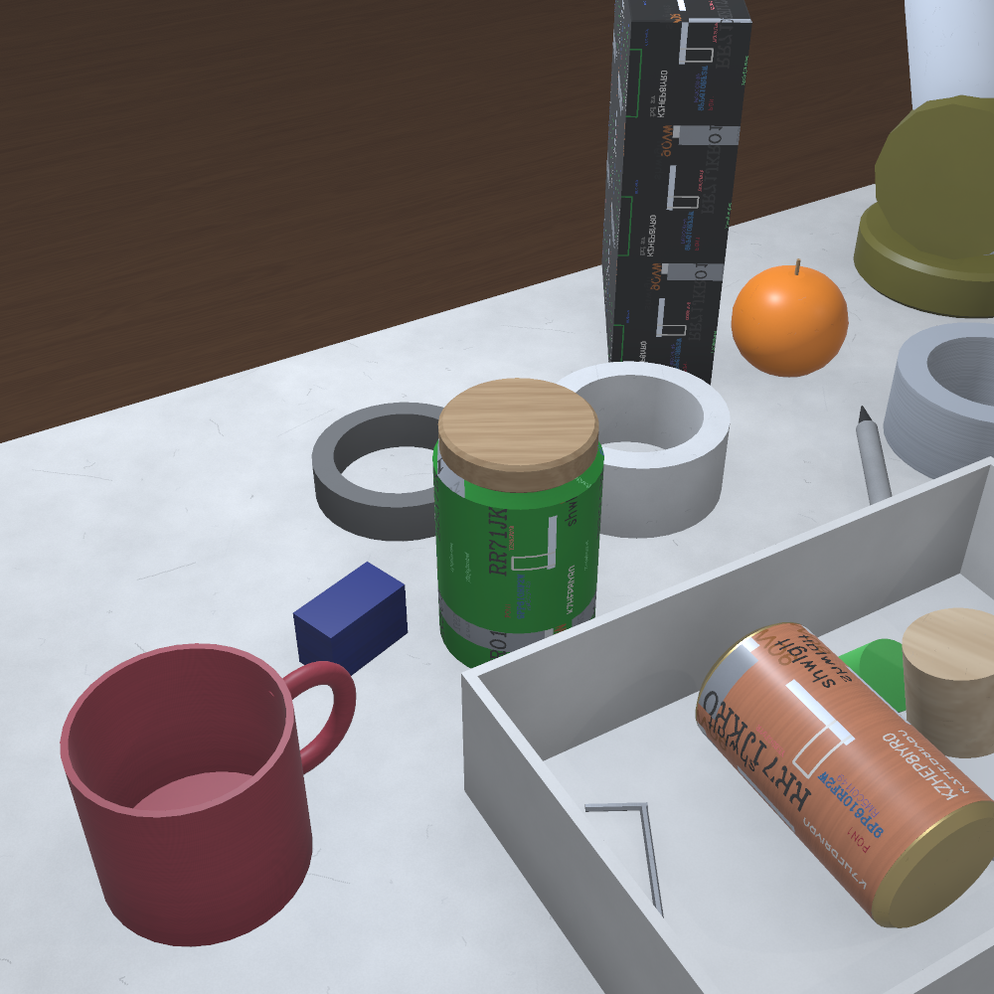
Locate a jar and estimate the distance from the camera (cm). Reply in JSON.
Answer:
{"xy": [515, 516], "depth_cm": 57.4}

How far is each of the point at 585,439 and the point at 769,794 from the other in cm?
16.8

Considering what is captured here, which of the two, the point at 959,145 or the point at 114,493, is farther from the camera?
the point at 959,145

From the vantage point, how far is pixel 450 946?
1.738 ft

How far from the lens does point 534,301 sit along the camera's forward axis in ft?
3.054

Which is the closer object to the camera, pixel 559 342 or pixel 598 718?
pixel 598 718

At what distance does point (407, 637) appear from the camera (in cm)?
66.8

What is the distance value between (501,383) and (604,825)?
204 mm

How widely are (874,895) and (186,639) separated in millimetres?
351

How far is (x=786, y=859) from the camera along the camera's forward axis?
55.9cm

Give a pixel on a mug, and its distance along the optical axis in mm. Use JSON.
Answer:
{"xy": [189, 756], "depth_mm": 586}

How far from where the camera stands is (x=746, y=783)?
59.0 cm

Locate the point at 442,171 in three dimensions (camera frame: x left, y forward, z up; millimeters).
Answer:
(118, 2886, 709)

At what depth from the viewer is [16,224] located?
106.14 inches

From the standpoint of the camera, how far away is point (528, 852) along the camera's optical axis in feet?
1.775

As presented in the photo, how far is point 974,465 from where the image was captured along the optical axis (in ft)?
2.147

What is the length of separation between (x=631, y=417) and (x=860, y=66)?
2911 millimetres

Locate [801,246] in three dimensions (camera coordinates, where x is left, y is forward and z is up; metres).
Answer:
(-0.229, 0.994, 0.188)

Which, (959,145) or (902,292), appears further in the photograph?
(902,292)
